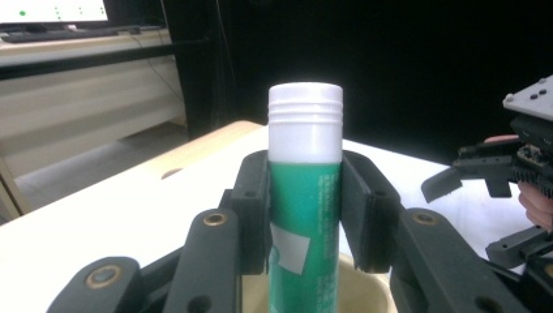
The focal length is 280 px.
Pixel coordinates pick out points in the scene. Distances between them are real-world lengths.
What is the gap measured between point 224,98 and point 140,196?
1121 millimetres

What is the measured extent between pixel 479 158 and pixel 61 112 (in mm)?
1521

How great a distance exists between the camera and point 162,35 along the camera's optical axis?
4.961 feet

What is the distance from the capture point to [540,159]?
0.766ft

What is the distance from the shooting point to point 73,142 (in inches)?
52.25

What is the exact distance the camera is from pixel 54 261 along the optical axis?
11.10 inches

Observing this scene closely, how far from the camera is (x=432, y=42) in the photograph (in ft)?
2.542

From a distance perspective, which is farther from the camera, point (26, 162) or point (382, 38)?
point (26, 162)

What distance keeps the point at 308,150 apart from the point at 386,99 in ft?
2.914

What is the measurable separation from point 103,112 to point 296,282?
5.247ft

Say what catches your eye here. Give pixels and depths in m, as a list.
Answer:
- cream holder cup [364, 287]: 0.149 m
- white cap [305, 129]: 0.089 m

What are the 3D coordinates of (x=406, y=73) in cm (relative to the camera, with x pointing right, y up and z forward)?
(38.3, 24.6, 83.4)

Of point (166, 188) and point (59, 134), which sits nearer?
point (166, 188)

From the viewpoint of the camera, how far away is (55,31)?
1332 mm

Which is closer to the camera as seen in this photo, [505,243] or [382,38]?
[505,243]

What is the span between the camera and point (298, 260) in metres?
0.088

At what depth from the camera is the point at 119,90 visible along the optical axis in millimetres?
1435

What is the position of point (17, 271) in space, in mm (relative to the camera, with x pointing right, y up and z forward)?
(-250, -111, 271)
